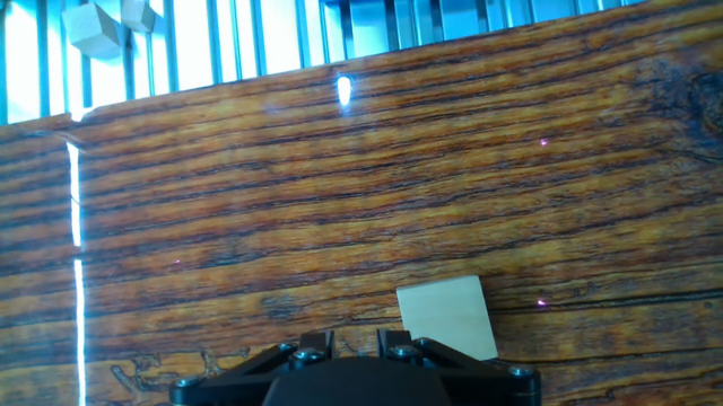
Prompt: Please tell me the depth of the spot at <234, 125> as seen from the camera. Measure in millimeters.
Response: The spot at <234, 125> sits about 452 millimeters away.

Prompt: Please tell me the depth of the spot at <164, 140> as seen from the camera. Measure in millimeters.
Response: The spot at <164, 140> sits about 454 millimeters away.

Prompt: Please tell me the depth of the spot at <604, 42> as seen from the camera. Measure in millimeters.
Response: The spot at <604, 42> sits about 442 millimeters away.

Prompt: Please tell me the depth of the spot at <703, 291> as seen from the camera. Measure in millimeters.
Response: The spot at <703, 291> sits about 414 millimeters away.

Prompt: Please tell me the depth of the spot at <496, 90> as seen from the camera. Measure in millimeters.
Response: The spot at <496, 90> sits about 443 millimeters away.

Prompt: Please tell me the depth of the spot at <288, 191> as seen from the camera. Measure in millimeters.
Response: The spot at <288, 191> sits about 443 millimeters away.

